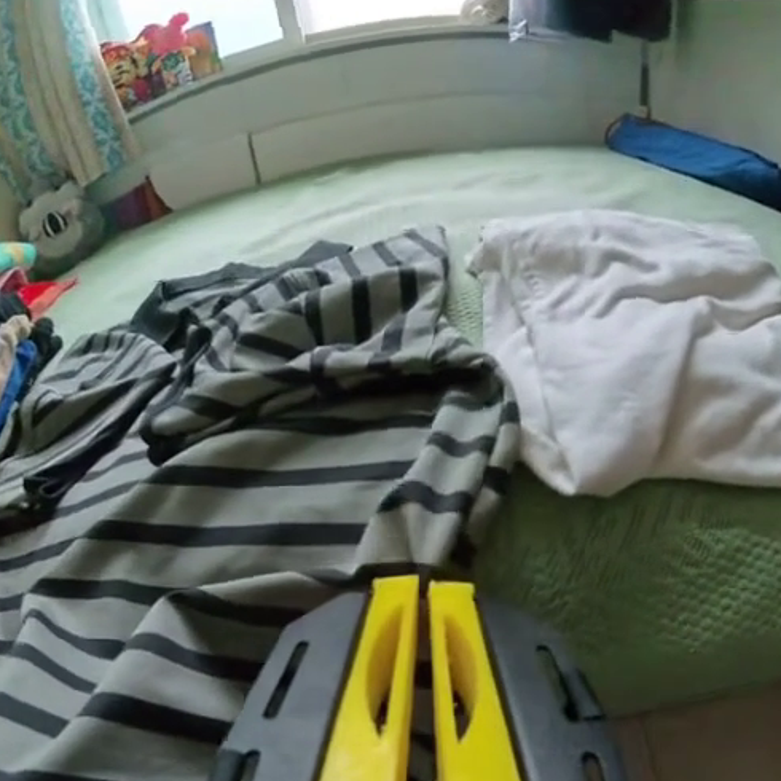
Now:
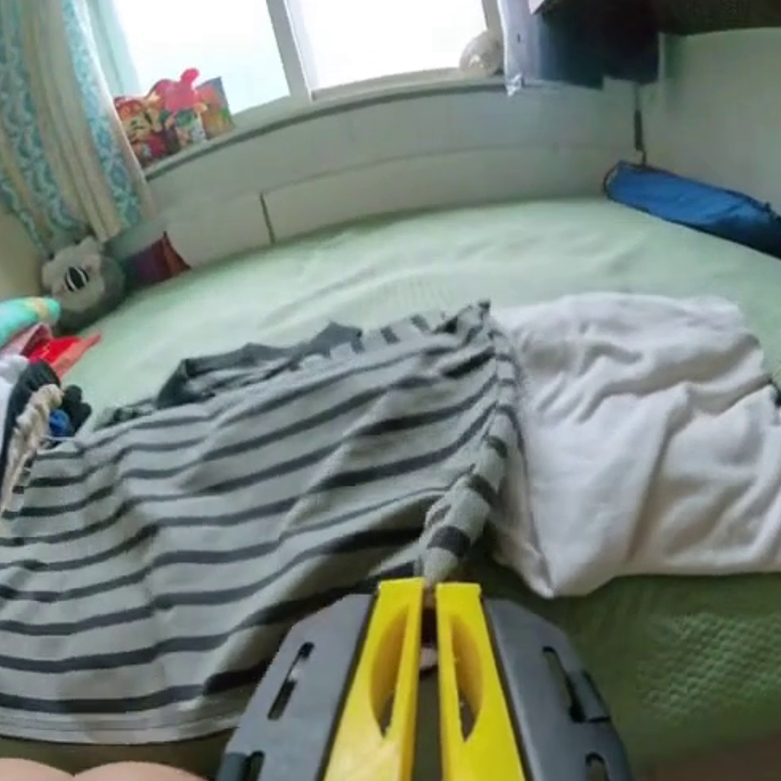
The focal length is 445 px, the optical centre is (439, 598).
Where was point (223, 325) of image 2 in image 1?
[205, 255]
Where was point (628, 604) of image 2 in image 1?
[656, 511]
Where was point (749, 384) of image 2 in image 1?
[770, 308]
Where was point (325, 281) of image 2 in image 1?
[314, 211]
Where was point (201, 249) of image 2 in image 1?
[185, 192]
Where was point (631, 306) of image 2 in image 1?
[644, 224]
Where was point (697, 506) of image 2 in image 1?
[728, 410]
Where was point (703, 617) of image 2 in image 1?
[736, 532]
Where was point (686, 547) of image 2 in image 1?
[718, 452]
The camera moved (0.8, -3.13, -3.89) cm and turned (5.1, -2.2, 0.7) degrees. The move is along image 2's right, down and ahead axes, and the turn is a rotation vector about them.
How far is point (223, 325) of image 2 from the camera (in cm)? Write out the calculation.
In image 1: (205, 255)
Lens distortion: too large to triangulate
Depth: about 66.5 cm
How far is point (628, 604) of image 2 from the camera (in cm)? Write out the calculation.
In image 1: (656, 511)
Lens distortion: too large to triangulate
Depth: about 25.1 cm
